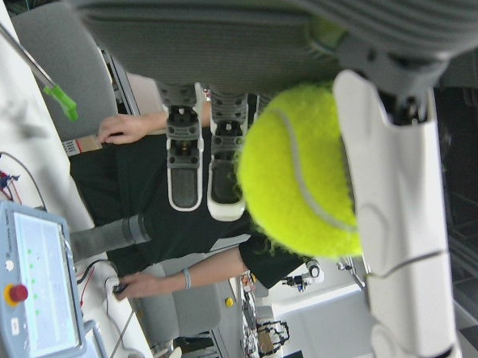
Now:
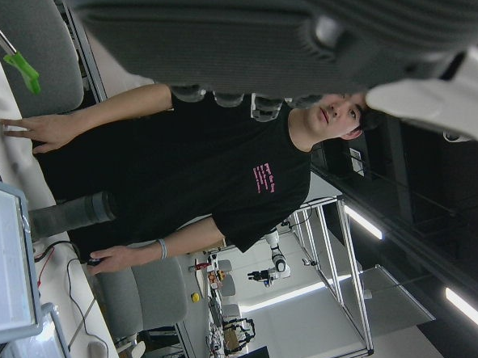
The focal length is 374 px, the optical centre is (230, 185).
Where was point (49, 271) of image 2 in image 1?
[90, 289]
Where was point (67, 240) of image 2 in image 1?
[105, 258]
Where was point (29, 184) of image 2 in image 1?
[69, 206]
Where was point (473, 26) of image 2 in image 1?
on the gripper
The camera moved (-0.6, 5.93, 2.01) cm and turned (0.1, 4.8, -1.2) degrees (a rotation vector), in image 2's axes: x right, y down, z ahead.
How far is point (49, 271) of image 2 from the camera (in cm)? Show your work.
Match in image 1: (90, 289)
Lens distortion: small
With the camera's turn undone = (90, 289) rotated by (-0.1, -4.8, 1.2) degrees = (51, 290)
Disparity in y = 290 - 271 = 19 px
Pixels from centre = 290 - 185 = 105 px
Depth = (focal length * move down - pixels from centre * move ahead) / disparity = (374 * 5.93 - 105 * 2.01) / 19 = (2217.82 - 211.05) / 19 = 2006.77 / 19 = 105.6 cm
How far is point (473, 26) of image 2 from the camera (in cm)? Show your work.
Match in image 1: it moves with the camera, so can't triangulate
Depth ~ 7.5 cm
